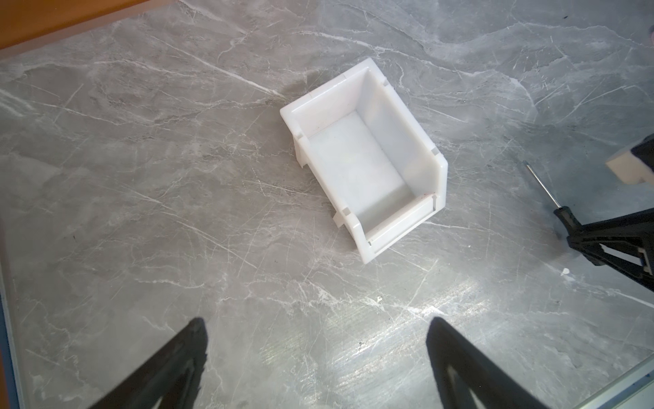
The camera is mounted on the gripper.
est. length of the white bin ... 19 cm
the white bin width ... 12 cm
depth to the white bin ... 32 cm
